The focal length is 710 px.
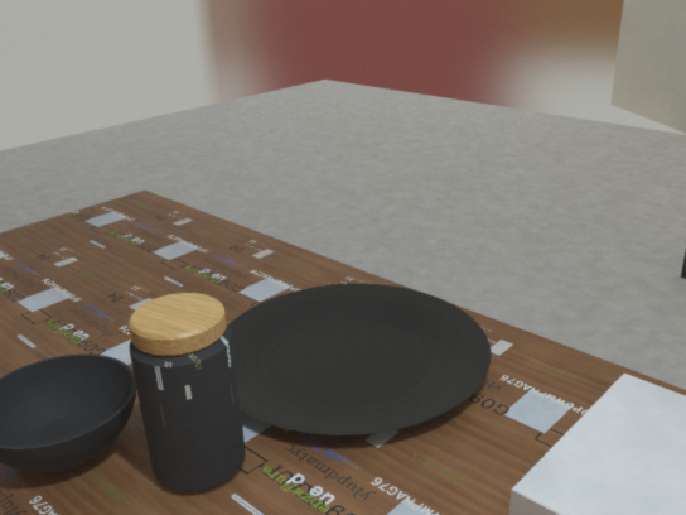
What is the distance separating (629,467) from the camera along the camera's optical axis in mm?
439

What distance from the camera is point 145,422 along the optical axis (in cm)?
47.9

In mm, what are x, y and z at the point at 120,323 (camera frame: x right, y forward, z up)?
(-224, 718, -67)

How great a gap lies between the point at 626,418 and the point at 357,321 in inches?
11.21

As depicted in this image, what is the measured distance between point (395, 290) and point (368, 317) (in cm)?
4.5

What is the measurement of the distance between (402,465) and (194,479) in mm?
147

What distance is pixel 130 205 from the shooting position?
3.411ft

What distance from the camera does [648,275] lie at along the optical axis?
270.1 cm

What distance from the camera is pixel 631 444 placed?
0.458m

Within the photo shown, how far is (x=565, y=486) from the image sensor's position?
426 mm

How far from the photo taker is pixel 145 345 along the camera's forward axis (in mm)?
446

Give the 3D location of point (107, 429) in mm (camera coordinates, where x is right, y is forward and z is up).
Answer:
(-165, 501, -121)

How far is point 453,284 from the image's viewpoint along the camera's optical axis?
269.4 centimetres

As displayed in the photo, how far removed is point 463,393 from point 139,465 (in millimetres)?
252

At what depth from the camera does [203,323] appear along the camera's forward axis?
0.453 metres

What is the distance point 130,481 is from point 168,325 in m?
0.135

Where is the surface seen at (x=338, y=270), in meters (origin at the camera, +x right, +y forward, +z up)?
(-0.005, 0.813, -0.015)

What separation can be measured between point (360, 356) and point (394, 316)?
0.075 meters
